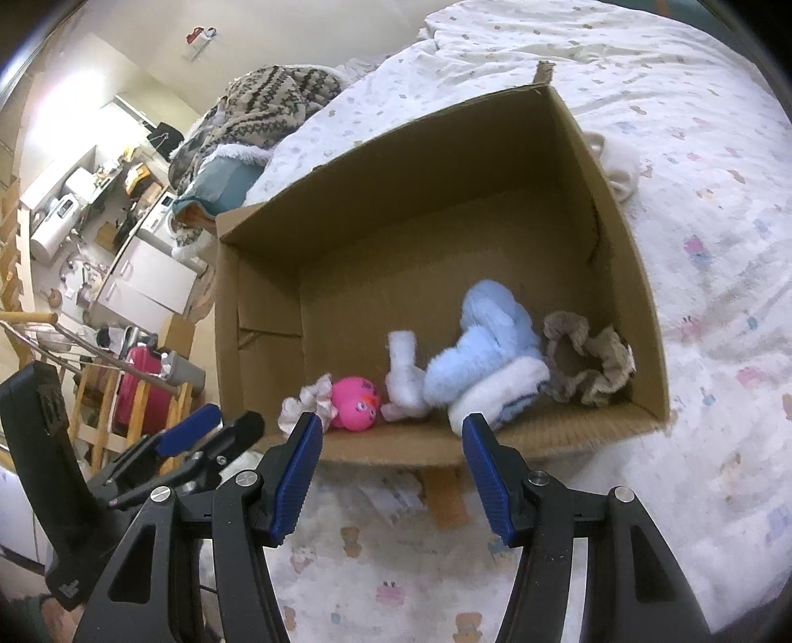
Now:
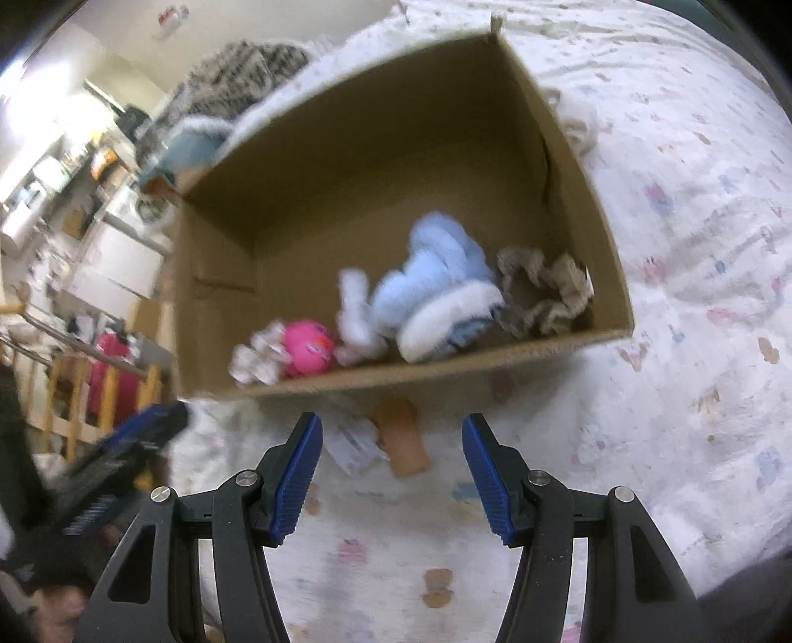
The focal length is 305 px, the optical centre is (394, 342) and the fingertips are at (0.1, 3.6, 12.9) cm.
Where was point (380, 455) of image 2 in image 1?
[422, 509]
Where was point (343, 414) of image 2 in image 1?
[388, 470]
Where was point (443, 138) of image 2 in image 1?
[490, 189]
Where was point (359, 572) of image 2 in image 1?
[394, 611]
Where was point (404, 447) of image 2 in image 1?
[445, 502]
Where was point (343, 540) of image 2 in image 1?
[381, 582]
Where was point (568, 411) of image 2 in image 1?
[601, 477]
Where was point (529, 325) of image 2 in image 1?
[571, 394]
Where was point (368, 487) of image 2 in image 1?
[409, 537]
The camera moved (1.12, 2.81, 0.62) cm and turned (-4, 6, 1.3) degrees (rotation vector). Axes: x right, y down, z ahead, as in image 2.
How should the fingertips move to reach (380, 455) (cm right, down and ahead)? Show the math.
Match in image 1: (422, 509)
Lens distortion: too large to triangulate
Depth: about 19.8 cm
Right of the camera: about -0.9 cm
Down from the camera: about 7.7 cm
From the fingertips = (right, down, depth) - fingertips = (-0.9, 7.7, 19.8) - (0.1, 3.6, 12.9) = (-1.0, 4.1, 6.9) cm
Between the fingers? no
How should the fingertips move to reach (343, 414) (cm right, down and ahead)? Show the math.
Match in image 1: (388, 470)
Lens distortion: too large to triangulate
Depth: about 21.7 cm
Right of the camera = (x - centre x) * depth / focal length = (343 - 394) * 21.7 / 305 = -3.6 cm
Down from the camera = (y - centre y) * depth / focal length = (414 - 342) * 21.7 / 305 = 5.1 cm
From the fingertips = (right, down, depth) - fingertips = (-3.6, 5.1, 21.7) - (0.1, 3.6, 12.9) = (-3.7, 1.5, 8.8) cm
Between the fingers? no
